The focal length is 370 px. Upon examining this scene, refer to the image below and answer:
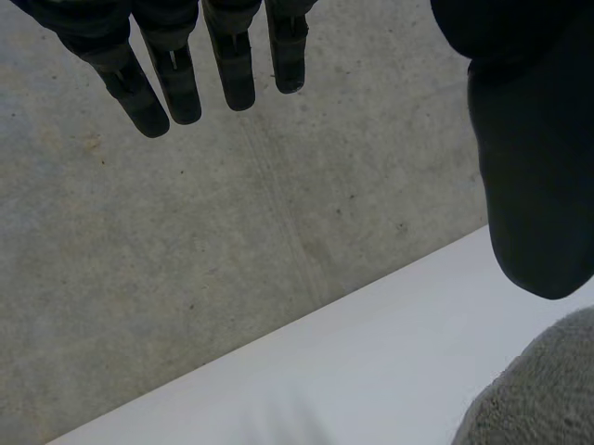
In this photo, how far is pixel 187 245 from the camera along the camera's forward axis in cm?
61.5

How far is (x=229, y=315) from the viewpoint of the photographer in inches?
24.94

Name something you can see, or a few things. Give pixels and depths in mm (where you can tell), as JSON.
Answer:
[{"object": "grey wall", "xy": [186, 232], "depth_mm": 614}, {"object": "table", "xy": [353, 371]}, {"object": "towel", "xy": [538, 389]}]

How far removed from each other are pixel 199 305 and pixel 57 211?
0.267 m

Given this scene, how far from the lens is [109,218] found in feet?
1.913

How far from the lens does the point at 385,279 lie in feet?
2.241

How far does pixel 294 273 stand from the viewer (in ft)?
2.180

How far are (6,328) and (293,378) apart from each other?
0.445 meters

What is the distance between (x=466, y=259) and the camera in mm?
629

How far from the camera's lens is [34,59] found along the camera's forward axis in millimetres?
556

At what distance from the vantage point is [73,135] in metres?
0.570

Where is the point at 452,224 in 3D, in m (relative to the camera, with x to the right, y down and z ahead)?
(0.321, -0.002, 0.755)

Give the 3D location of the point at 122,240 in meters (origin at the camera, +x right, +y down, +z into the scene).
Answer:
(-0.284, 0.024, 0.588)

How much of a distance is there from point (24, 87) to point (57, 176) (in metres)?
0.142

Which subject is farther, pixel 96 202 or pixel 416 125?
pixel 416 125

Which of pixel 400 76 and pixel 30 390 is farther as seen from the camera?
pixel 400 76

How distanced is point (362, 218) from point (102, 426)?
1.792 feet
